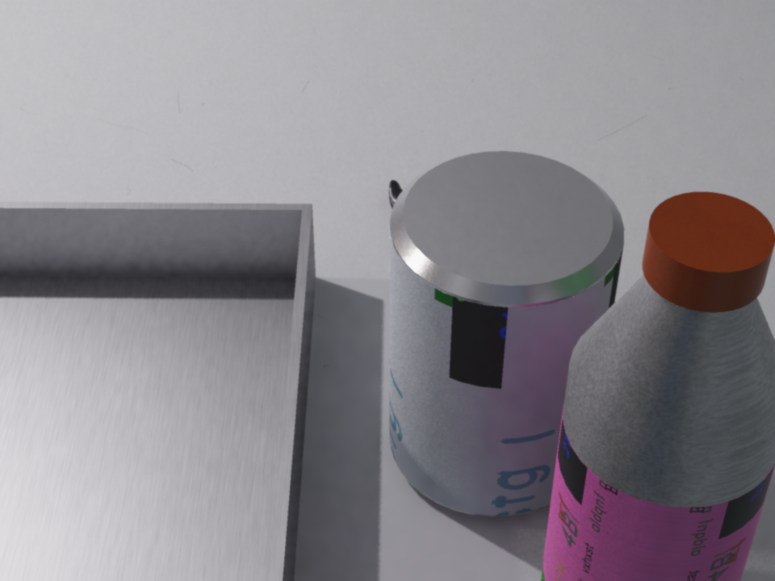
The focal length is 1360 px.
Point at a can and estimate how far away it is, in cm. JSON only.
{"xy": [492, 322], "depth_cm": 41.0}
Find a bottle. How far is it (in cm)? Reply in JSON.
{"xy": [671, 408], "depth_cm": 33.9}
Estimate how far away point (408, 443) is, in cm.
47.1
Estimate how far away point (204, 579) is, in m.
0.46
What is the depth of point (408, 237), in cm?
42.1
